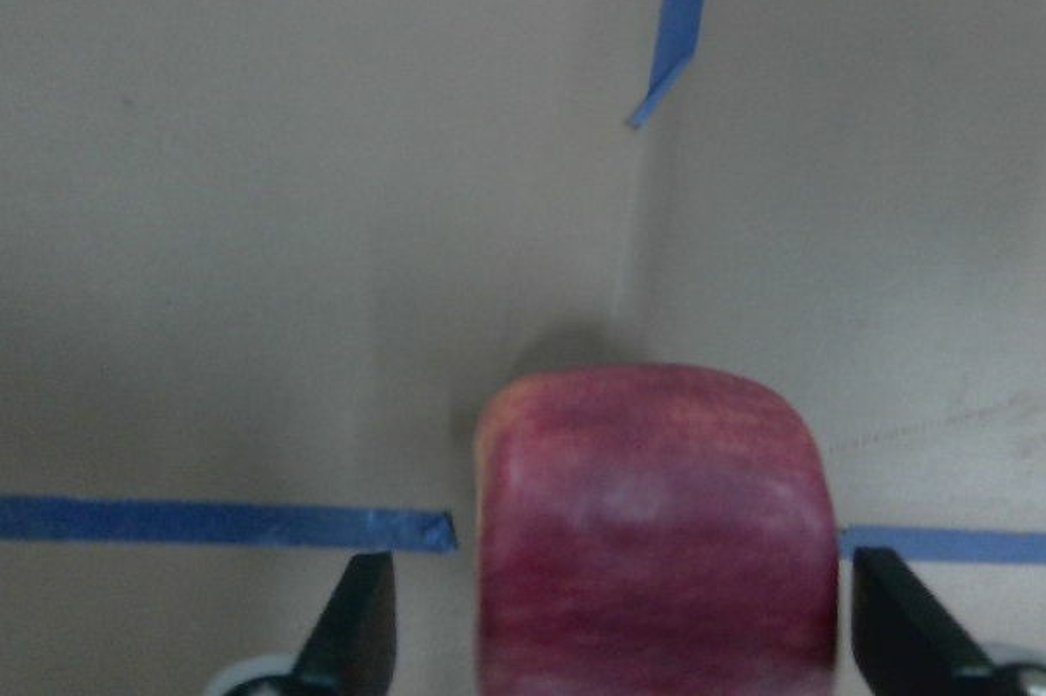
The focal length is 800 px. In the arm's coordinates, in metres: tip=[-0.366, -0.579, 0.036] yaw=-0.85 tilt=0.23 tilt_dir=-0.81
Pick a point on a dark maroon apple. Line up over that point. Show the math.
Dark maroon apple: at (660, 553)
Where the gripper would land: (618, 572)
Gap right in the image ≈ 0.002 m
Gap up in the image ≈ 0.011 m
Image right, in the arm's axes = (cos(yaw), sin(yaw)) = (cos(-0.85), sin(-0.85)) = (0.660, -0.751)
Image up, in the arm's axes = (-sin(yaw), cos(yaw)) = (0.751, 0.660)
Move = gap right × image right + gap up × image up = 0.002 × (0.660, -0.751) + 0.011 × (0.751, 0.660) = (0.010, 0.006) m
Goal = tip + move = (-0.366, -0.579) + (0.010, 0.006) = (-0.356, -0.573) m
Distance to move = √(0.010² + 0.006²) = 0.012 m
Lined up before moving (within 0.02 m)? 0.012 < 0.02, so yes
